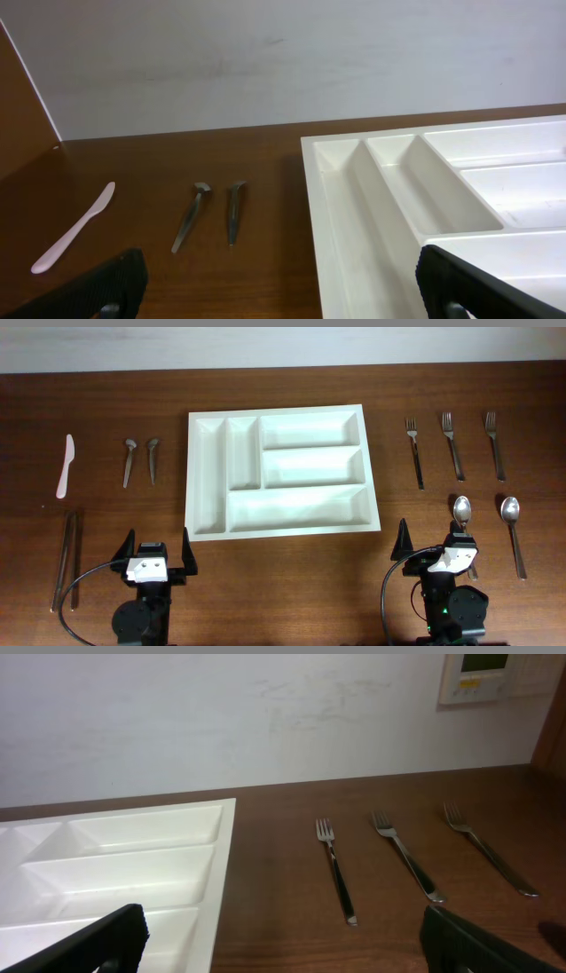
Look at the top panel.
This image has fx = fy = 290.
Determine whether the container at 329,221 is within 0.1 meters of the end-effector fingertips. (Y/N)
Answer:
N
